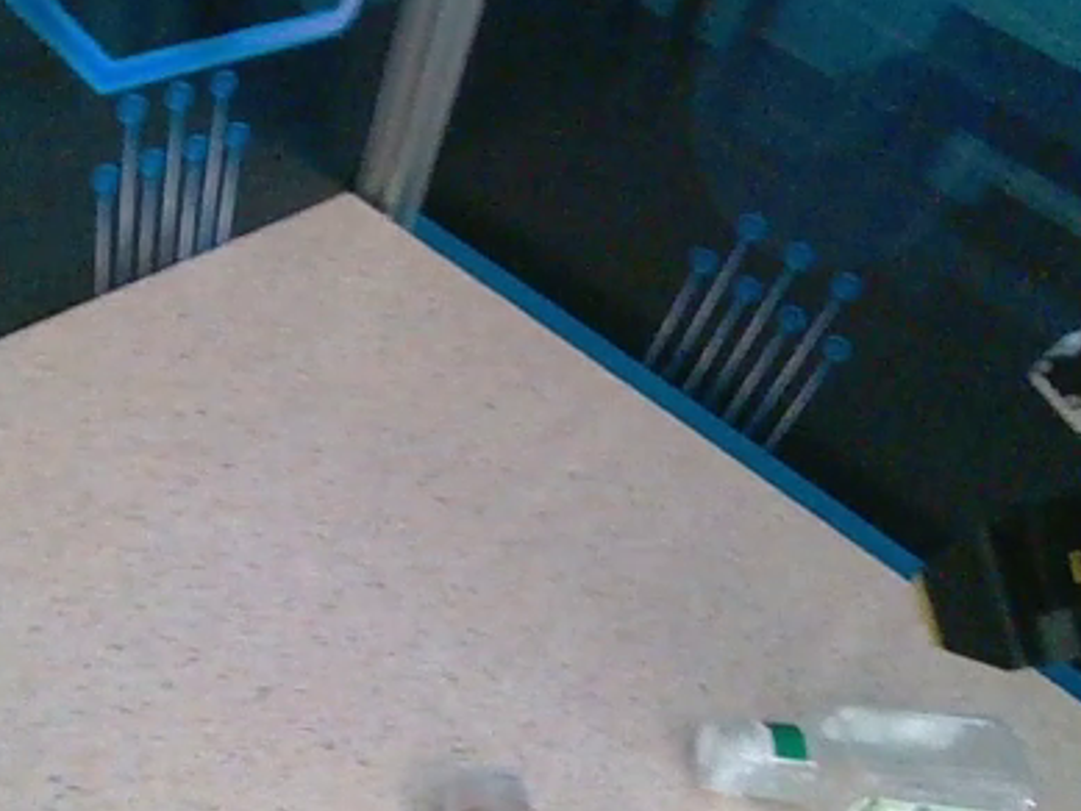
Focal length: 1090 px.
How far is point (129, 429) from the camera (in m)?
0.637
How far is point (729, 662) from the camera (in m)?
0.639
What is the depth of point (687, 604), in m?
0.661
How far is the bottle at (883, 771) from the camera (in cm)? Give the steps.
True size ≈ 17.1 cm
Edge pixels: (694, 760), (1033, 781)
Size in the image = √((1033 - 694)² + (781 - 760)²) = 340 px
Depth = focal length × true size / size in the image = 1090 × 17.1 / 340 = 54.8 cm
